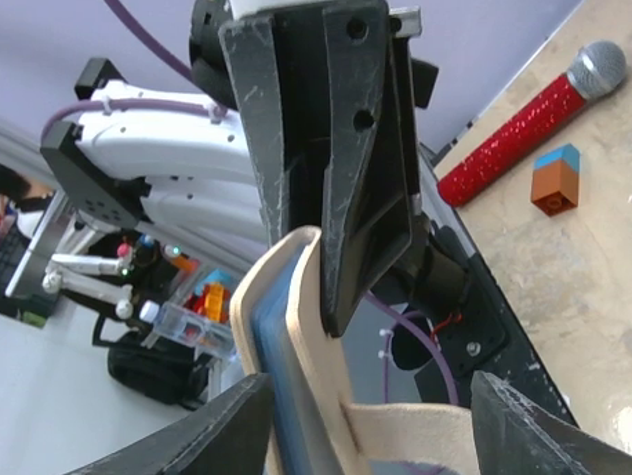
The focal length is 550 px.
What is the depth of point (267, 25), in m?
0.200
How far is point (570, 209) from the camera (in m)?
0.515
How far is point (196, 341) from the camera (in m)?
0.947
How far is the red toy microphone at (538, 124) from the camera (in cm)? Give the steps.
Actual span ≈ 22.8 cm
Opposite edges: (451, 205), (620, 49)
Span in pixels = √((620 − 451)² + (205 − 49)²) = 230 px
Depth = focal length × actual span / span in pixels = 550 × 22.8 / 230 = 54.5 cm
